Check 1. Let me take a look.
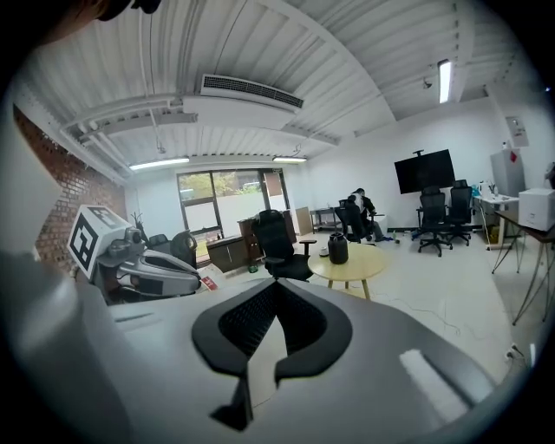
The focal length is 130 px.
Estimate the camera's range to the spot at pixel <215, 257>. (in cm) 233 cm
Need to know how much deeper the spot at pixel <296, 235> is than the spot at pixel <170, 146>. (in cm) 260 cm
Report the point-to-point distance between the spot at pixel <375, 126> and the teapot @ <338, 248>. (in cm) 389 cm
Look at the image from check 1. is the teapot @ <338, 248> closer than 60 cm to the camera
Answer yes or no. no
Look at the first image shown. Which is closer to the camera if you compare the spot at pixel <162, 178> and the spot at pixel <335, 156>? the spot at pixel <162, 178>
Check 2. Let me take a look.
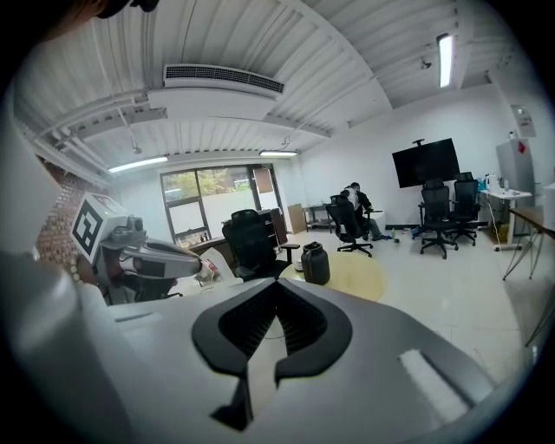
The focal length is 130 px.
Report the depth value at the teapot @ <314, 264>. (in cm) 55 cm
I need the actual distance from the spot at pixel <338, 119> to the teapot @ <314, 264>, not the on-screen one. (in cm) 370 cm
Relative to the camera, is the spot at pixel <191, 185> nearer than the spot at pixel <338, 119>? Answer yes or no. no
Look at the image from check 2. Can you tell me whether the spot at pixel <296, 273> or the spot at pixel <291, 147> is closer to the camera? the spot at pixel <296, 273>
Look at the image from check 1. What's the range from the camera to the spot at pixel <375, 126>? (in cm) 255 cm
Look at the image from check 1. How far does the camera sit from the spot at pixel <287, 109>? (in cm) 170 cm
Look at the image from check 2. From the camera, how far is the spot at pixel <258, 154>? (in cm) 380 cm
